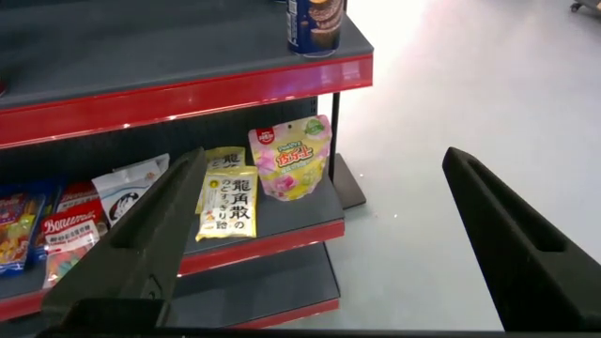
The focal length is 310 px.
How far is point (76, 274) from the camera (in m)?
0.071
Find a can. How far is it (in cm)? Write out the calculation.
Location: (315, 15)
Edges: (287, 28), (340, 28)
Apparent size = 340 - 287 = 53 px
Real size: about 6.3 cm
Depth = focal length * real size / apparent size = 310 * 6.3 / 53 = 36.8 cm
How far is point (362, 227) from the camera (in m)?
1.355
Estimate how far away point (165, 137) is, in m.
0.812
